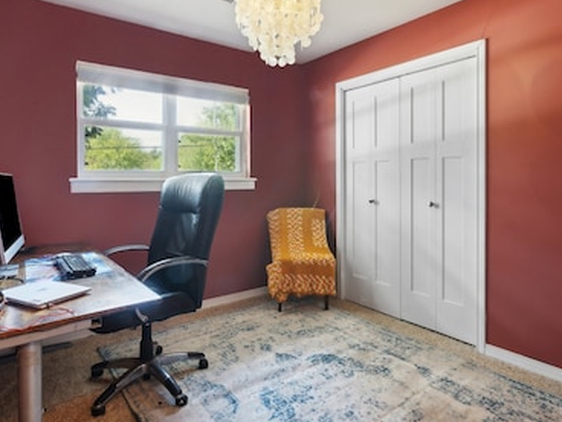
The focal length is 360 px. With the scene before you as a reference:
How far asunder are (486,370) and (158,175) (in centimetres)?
272

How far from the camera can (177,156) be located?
122 inches

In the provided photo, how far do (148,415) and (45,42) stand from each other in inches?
97.5

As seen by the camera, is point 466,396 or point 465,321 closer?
point 466,396

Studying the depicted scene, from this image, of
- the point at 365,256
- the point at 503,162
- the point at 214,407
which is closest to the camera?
the point at 214,407

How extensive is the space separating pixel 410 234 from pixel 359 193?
0.61 meters

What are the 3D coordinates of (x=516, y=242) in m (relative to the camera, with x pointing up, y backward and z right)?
(-0.18, -2.32, 1.50)

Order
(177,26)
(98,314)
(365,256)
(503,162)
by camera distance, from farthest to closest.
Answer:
(365,256) > (177,26) > (503,162) > (98,314)

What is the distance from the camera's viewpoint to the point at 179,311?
1.94 metres

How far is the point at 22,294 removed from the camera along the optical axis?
4.36 ft

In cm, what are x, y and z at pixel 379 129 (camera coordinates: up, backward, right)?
(73, -308, 86)

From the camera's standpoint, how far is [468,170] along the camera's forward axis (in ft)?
8.26

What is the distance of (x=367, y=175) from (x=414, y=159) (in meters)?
0.50

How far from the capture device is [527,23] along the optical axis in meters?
2.14

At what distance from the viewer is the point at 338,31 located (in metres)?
2.96

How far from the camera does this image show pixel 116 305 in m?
1.29

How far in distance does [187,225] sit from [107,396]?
94 cm

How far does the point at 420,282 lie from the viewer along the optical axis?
2.89 meters

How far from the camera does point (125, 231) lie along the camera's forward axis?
285 cm

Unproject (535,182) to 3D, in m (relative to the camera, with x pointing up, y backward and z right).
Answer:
(0.19, -2.21, 1.56)

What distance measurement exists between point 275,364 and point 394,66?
243 cm

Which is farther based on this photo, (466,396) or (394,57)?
(394,57)

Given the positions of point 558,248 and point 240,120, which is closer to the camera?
point 558,248
